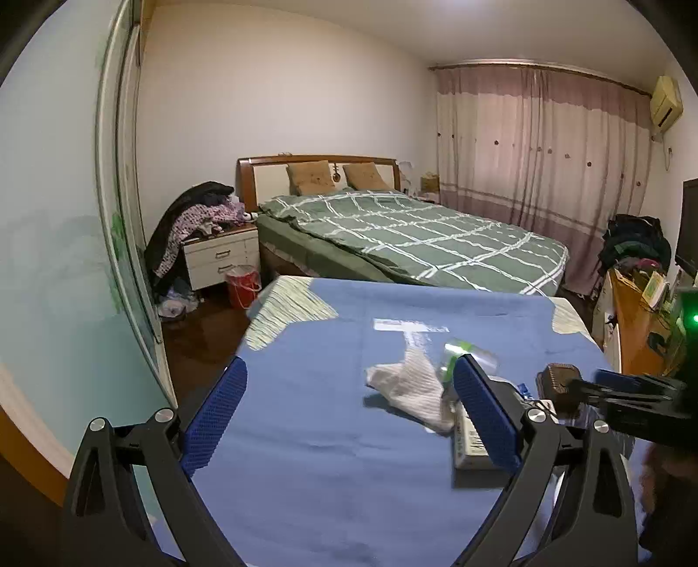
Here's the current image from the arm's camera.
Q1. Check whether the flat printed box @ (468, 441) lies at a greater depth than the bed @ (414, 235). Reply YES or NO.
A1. NO

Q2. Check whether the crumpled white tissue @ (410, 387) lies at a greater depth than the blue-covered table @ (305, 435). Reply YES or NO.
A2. YES

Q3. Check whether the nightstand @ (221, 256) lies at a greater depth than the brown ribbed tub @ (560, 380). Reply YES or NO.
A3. YES

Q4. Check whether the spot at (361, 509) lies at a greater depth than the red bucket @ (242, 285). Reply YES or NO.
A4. NO

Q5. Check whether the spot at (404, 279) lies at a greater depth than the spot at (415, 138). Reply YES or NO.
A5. NO

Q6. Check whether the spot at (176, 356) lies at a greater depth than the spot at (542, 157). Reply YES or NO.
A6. NO

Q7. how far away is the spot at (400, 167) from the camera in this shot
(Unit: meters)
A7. 3.13 m

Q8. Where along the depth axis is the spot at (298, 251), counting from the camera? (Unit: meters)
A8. 1.60 m

